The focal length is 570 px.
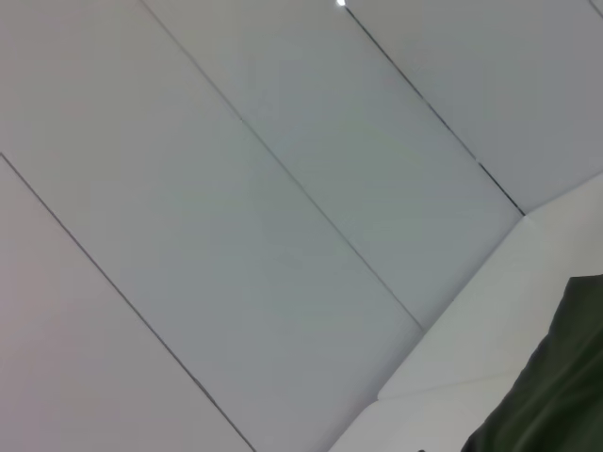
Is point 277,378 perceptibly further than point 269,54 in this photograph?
No

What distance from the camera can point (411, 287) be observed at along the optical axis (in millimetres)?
1134

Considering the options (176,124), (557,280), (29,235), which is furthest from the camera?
(176,124)

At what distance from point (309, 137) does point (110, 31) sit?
434 mm

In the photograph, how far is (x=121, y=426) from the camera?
0.887 metres

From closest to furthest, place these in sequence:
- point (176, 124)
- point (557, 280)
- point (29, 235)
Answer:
point (557, 280) < point (29, 235) < point (176, 124)

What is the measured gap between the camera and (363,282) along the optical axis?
110.5 centimetres

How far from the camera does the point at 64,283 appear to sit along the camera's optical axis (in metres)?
0.933

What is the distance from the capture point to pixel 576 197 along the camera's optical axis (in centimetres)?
110.1

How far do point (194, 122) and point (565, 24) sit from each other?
69.2 centimetres

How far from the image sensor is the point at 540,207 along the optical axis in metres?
1.237

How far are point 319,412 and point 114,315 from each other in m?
0.383

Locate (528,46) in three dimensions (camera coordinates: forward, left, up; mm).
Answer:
(1073, -412, 341)

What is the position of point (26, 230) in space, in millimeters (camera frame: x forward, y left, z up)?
(943, 458, -1)

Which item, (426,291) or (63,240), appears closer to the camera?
(63,240)

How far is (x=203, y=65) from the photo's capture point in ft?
3.779

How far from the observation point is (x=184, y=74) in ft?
3.708

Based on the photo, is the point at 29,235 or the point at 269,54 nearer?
the point at 29,235

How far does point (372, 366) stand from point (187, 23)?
77.6cm

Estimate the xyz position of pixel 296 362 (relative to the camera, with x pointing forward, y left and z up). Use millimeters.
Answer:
(1008, 18, -234)

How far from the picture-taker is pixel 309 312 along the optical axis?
1048 mm

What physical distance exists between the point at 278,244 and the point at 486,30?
0.575m

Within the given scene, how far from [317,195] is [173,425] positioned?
1.633 feet
